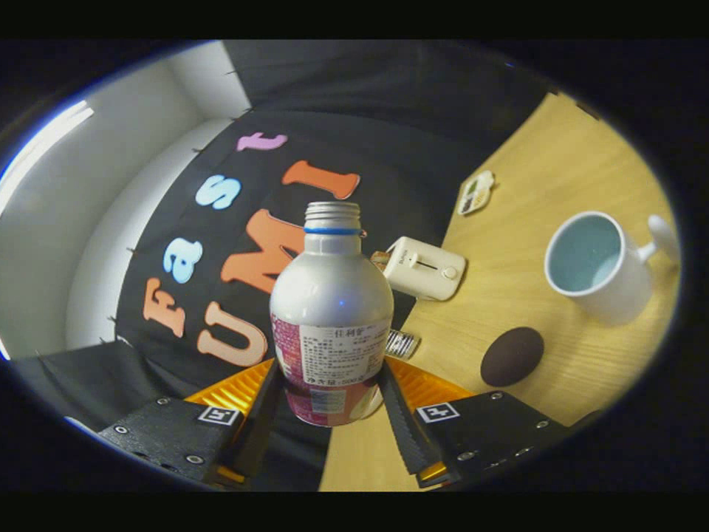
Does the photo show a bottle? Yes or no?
yes

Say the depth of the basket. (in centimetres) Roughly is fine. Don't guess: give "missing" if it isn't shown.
missing

